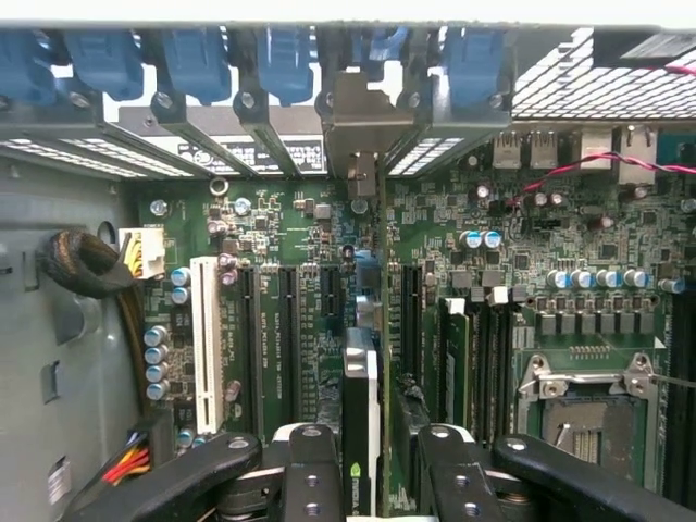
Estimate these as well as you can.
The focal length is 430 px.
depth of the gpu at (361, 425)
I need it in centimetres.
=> Estimated at 13.2 centimetres.
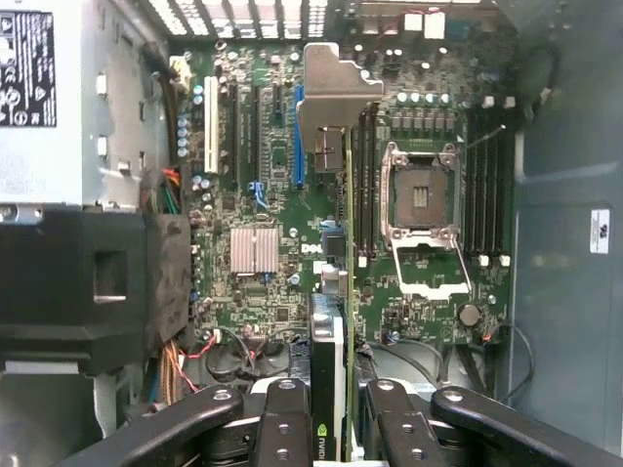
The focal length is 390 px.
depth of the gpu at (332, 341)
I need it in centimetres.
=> Estimated at 12.3 centimetres.
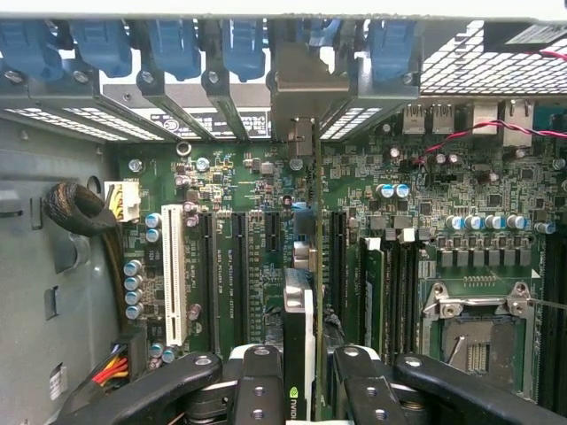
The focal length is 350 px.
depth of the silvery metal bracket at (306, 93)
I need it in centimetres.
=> Estimated at 11.2 centimetres.
